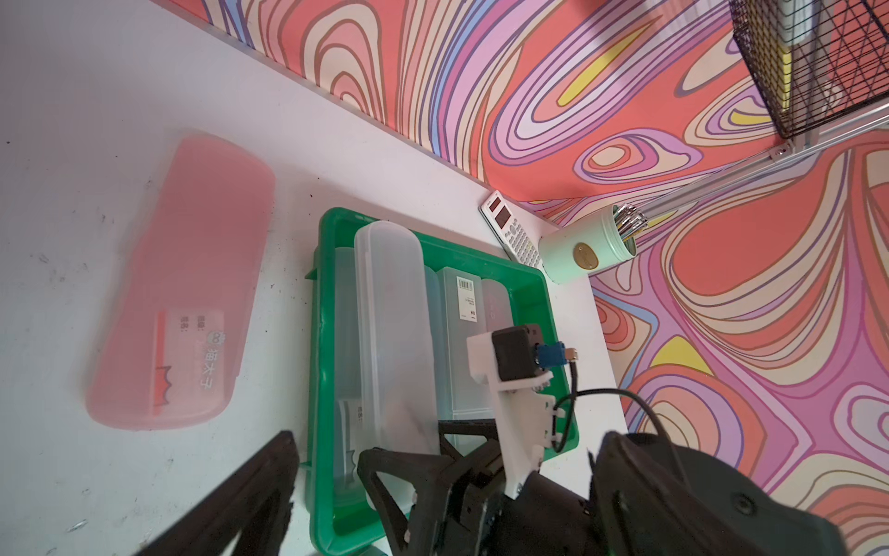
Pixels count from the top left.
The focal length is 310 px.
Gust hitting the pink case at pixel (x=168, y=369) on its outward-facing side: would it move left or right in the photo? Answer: right
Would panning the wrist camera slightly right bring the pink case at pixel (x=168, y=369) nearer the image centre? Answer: no
